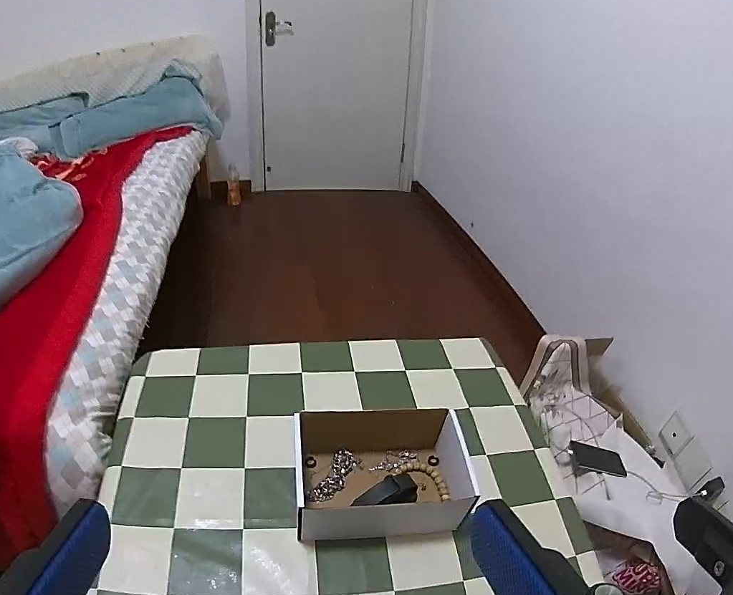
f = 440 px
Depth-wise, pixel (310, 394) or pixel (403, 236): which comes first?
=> pixel (310, 394)
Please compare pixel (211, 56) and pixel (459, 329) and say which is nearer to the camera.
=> pixel (459, 329)
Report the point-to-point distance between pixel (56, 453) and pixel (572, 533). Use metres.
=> 0.65 metres
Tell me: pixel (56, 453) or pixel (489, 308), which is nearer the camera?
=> pixel (56, 453)
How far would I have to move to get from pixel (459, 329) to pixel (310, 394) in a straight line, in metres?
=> 1.04 metres
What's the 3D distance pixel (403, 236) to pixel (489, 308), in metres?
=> 0.62 metres
